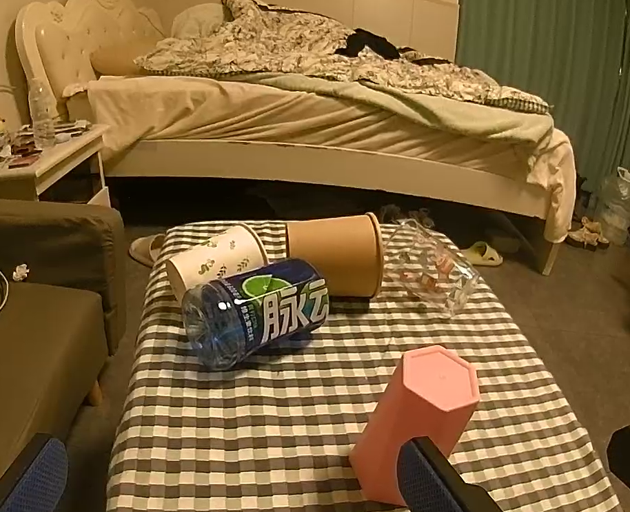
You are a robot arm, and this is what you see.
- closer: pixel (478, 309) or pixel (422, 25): pixel (478, 309)
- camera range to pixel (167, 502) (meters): 0.22
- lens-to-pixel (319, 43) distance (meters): 1.74
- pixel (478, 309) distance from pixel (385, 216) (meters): 1.25
